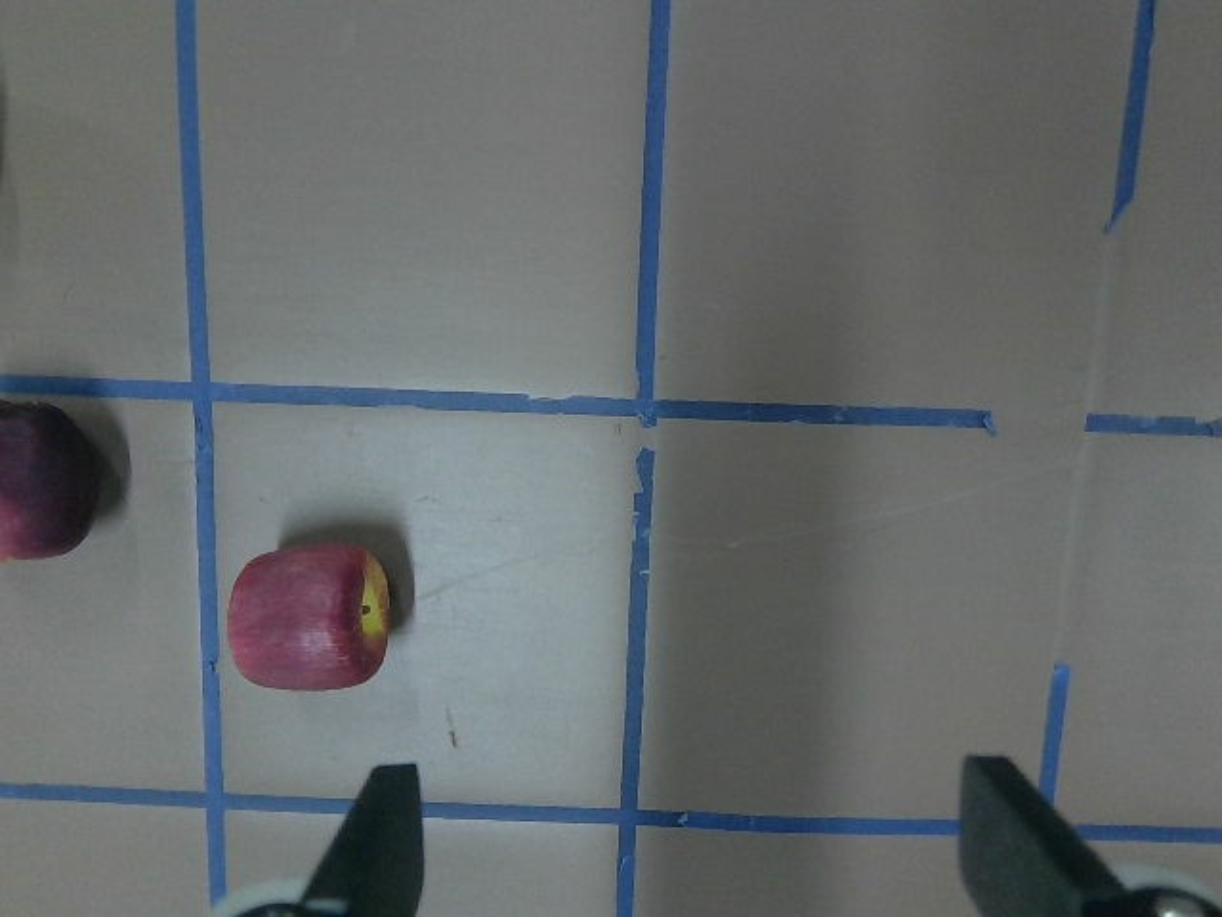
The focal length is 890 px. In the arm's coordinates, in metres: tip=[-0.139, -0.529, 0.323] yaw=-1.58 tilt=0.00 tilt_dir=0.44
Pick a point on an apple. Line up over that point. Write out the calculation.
Apple: at (308, 606)
Spot straight below the gripper: (644, 501)
Offset right in the image ≈ -0.168 m
Offset up in the image ≈ -0.040 m
Image right, in the arm's axes = (cos(yaw), sin(yaw)) = (cos(-1.58), sin(-1.58)) = (-0.009, -1.000)
Image up, in the arm's axes = (-sin(yaw), cos(yaw)) = (1.000, -0.009)
Move = offset right × image right + offset up × image up = -0.168 × (-0.009, -1.000) + (-0.040) × (1.000, -0.009) = (-0.038, 0.168) m
Target = tip + move = (-0.139, -0.529) + (-0.038, 0.168) = (-0.177, -0.361) m
Distance to move = √((-0.038)² + 0.168²) = 0.172 m
Lined up already (within 0.02 m)? 0.172 ≥ 0.02, so no
